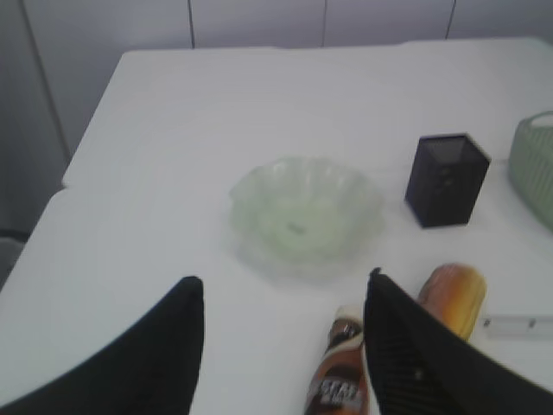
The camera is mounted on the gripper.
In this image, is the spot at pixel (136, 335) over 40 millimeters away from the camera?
yes
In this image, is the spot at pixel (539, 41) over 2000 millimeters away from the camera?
no
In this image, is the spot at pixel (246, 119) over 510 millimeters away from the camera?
yes
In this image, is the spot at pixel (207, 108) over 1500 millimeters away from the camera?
no
